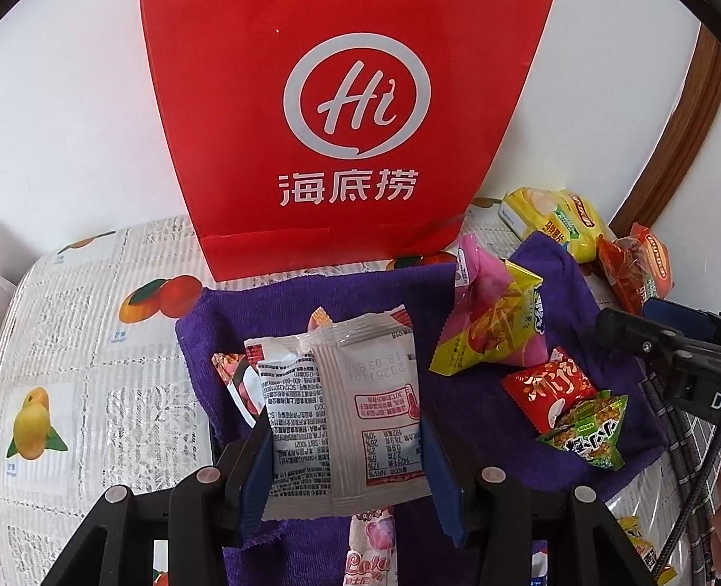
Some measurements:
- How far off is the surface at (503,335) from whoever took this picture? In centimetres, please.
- ~20.4 cm
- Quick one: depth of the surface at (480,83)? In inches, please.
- ~6.4 in
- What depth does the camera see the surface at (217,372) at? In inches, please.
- ~6.8 in
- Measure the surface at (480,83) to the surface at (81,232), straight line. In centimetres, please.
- ~42.1 cm
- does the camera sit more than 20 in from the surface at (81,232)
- no
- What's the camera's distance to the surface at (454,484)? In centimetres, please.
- ~6.7 cm
